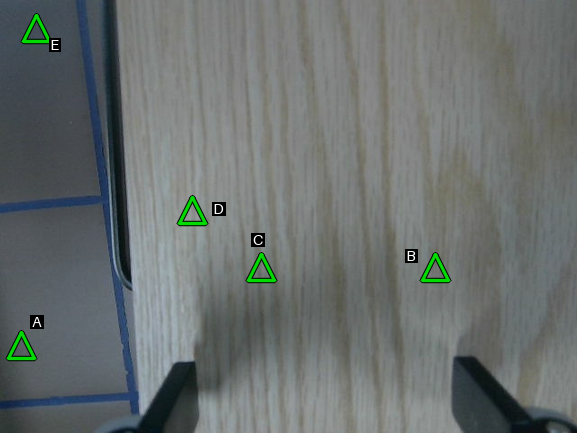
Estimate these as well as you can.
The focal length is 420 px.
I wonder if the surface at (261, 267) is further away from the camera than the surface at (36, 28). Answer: Nope
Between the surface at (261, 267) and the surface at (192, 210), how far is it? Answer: Approx. 32 mm
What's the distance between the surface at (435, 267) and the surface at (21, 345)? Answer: Approx. 525 mm
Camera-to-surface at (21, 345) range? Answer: Approx. 494 mm
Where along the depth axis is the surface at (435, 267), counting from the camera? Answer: Approx. 147 mm
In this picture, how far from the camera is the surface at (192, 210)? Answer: Approx. 152 mm
